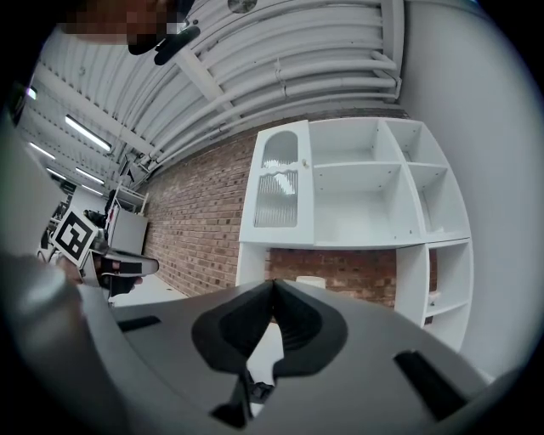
Estimate the distance between the camera and pixel (237, 192). Report lengths in cm.
Around 104.7 centimetres.
Would you say pixel (215, 240) sits under 60 centimetres away from the camera?
nope
Answer this for the image: pixel (383, 257) closer to the camera than pixel (239, 182)?
yep
Looking at this photo, what's the depth of pixel (236, 116), in cm?
119.6 centimetres or so.
Quick one: depth of pixel (197, 234), in cm?
About 107.7 centimetres.
Give me the depth of pixel (215, 123). Report lengths in cm.
Looks like 118.5 centimetres.
